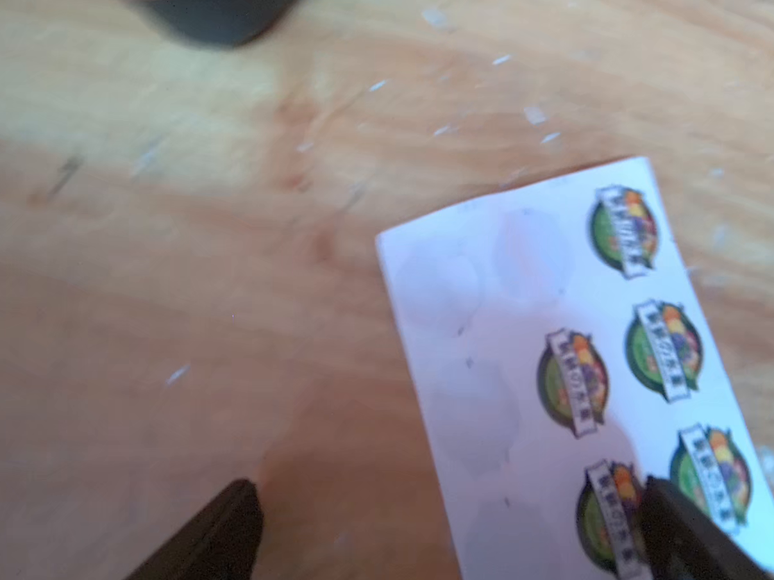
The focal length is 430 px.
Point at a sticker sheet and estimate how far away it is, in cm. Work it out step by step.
Position in the image: (571, 379)
Edges: (435, 465), (728, 379)
Span in pixels = √((728 − 435)² + (465 − 379)²) = 305 px
Physical span ≈ 7.3 cm
Depth = focal length × physical span ÷ span in pixels = 430 × 7.3 ÷ 305 = 10.3 cm
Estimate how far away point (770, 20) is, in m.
0.13
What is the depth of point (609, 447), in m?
0.10
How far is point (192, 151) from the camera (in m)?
0.12
